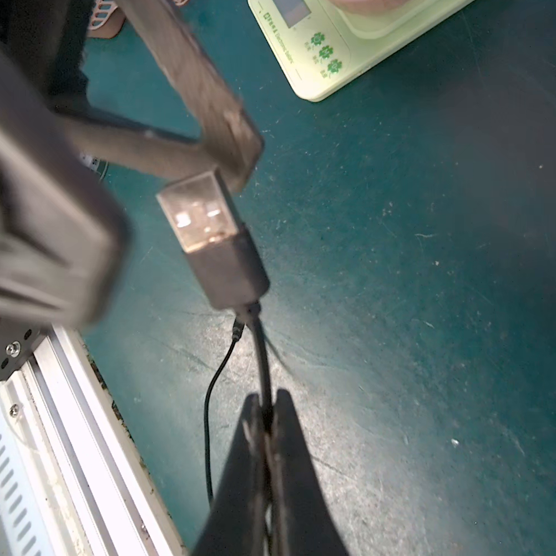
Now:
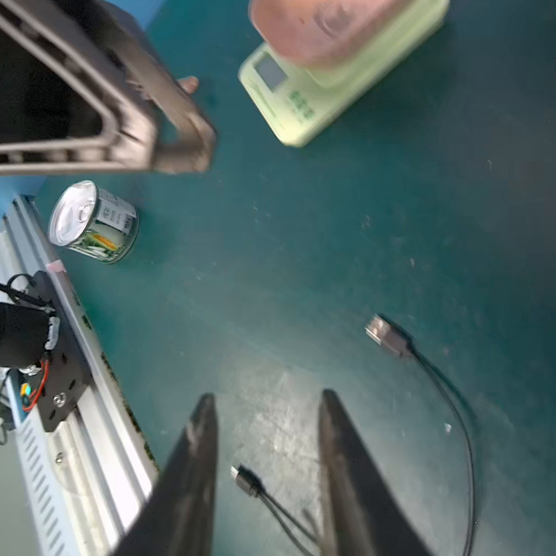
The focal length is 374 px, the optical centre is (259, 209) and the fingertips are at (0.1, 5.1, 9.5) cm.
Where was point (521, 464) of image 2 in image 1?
[526, 487]
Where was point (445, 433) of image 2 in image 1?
[451, 447]
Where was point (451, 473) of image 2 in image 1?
[453, 485]
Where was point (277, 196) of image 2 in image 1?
[283, 159]
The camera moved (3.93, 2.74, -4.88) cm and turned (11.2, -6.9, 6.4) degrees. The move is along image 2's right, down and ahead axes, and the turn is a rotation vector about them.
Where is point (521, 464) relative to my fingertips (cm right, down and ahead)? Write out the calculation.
In image 1: (526, 487)
Lens distortion: small
With the camera's turn undone = (526, 487) rotated by (-11.2, 6.9, -6.4) degrees = (713, 621)
Shift in x = 713 - 521 = 192 px
Pixels from centre = 713 - 259 = 454 px
Depth = (focal length * move right - pixels from centre * move ahead) / shift = (374 * 3.93 - 454 * (-4.88)) / 192 = (1469.82 - (-2215.52)) / 192 = 3685.34 / 192 = 19.2 cm
Right of the camera ~ 13.5 cm
Down from the camera ~ 12.3 cm
Offset = (right, down, depth) - fingertips = (13.5, 12.3, 19.2) - (0.1, 5.1, 9.5) = (13.4, 7.2, 9.7) cm
Between the fingers? no
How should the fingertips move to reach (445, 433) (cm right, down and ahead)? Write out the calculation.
In image 1: (451, 447)
Lens distortion: small
With the camera's turn undone = (451, 447) rotated by (-11.2, 6.9, -6.4) degrees = (590, 561)
Shift in x = 590 - 445 = 145 px
Pixels from centre = 590 - 259 = 331 px
Depth = (focal length * move right - pixels from centre * move ahead) / shift = (374 * 3.93 - 331 * (-4.88)) / 145 = (1469.82 - (-1615.28)) / 145 = 3085.1 / 145 = 21.3 cm
Right of the camera ~ 10.6 cm
Down from the camera ~ 11.9 cm
Offset = (right, down, depth) - fingertips = (10.6, 11.9, 21.3) - (0.1, 5.1, 9.5) = (10.5, 6.8, 11.8) cm
Between the fingers? no
